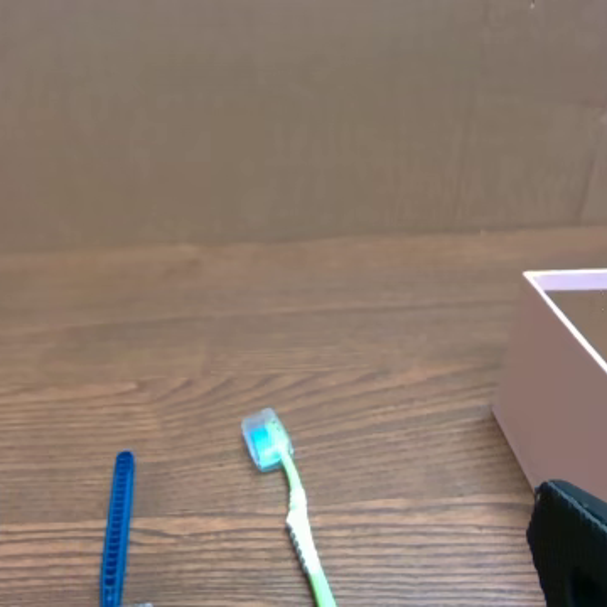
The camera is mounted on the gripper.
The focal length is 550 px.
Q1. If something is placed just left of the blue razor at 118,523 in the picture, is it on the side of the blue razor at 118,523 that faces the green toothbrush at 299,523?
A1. No

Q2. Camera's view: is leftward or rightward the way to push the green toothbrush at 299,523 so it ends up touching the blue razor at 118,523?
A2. Leftward

